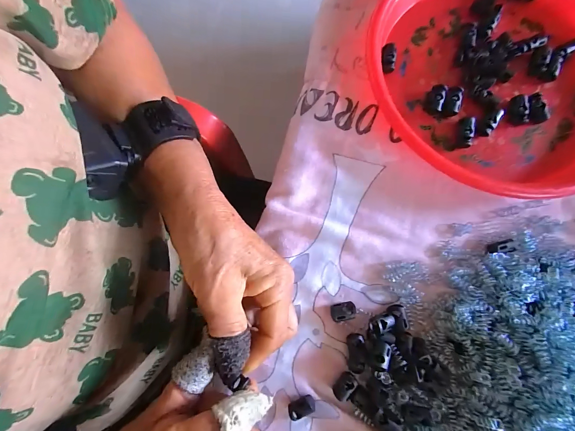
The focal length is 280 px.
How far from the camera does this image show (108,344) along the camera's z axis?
19.7cm

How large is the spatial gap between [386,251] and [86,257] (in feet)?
0.730

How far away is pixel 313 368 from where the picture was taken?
0.228 meters

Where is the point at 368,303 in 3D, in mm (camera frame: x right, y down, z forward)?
(68, 74, 239)

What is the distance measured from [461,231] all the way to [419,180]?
0.058m

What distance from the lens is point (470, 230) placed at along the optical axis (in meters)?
0.250

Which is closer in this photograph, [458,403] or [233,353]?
[233,353]

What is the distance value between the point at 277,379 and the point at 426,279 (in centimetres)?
14.7

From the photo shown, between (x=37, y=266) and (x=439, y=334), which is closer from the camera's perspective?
(x=37, y=266)

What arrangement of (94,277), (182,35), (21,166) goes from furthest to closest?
(182,35) > (94,277) > (21,166)

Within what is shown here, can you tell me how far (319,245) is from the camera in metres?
0.247

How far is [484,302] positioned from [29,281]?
0.973ft

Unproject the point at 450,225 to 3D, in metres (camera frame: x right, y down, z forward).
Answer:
(0.146, 0.009, 0.252)

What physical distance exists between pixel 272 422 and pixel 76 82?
0.302 m

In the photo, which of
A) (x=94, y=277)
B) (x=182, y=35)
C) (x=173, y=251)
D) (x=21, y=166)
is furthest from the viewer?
(x=182, y=35)

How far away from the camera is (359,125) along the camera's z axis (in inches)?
10.61

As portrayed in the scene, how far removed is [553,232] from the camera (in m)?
0.249

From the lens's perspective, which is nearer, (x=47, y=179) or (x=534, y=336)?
(x=47, y=179)

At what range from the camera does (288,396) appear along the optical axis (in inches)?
8.68

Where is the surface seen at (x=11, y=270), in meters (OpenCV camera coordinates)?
(-0.128, 0.026, 0.131)

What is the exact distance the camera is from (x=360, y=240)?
0.247m

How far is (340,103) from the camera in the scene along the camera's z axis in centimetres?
27.3

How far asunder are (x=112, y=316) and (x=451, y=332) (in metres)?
0.257
